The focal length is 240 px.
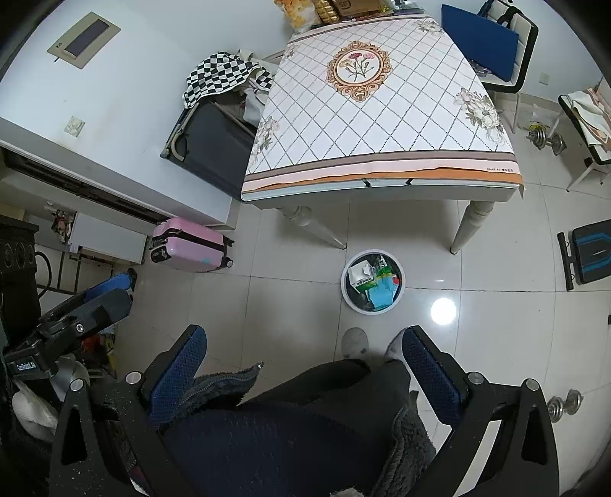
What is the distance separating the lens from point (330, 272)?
1.18 meters

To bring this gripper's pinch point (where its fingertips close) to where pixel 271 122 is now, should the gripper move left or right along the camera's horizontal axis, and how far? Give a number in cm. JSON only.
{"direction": "left", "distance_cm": 9.9}

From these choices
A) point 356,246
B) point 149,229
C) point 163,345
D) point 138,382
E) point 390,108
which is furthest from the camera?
point 149,229

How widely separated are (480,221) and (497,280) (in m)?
0.51

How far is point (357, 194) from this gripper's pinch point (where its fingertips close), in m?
0.41

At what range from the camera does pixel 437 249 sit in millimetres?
961

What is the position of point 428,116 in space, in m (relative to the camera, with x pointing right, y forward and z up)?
(0.280, 0.402, 0.322)

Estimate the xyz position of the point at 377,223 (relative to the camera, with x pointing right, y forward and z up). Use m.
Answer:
(0.366, 1.120, 0.176)

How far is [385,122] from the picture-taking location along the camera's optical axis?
1.470 ft

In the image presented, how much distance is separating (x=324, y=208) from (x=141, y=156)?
40.38 inches

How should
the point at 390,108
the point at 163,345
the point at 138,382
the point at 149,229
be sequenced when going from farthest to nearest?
the point at 149,229 > the point at 163,345 > the point at 390,108 > the point at 138,382

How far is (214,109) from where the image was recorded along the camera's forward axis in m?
1.05

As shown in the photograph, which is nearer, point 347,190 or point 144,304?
point 347,190

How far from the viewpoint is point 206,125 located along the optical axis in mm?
1050

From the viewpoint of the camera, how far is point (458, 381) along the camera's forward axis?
6.0cm

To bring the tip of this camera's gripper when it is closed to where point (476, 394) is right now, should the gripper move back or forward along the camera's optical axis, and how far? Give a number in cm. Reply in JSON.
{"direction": "back", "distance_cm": 7.8}

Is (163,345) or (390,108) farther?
(163,345)

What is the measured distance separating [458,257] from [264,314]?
3.466 feet

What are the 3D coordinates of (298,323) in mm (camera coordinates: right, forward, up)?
(-29, 1197, -332)

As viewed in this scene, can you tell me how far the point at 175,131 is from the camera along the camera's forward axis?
0.96 metres

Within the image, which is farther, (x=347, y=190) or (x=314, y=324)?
(x=314, y=324)

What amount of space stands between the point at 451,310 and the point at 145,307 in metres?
2.52

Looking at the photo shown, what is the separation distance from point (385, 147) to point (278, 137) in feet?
0.98

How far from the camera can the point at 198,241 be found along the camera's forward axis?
1.27 m

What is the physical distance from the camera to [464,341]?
818 mm

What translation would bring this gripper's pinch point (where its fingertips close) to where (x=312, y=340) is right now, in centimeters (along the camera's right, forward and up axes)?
(4.2, 101.5, -37.5)

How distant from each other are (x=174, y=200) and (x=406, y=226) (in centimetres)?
121.4
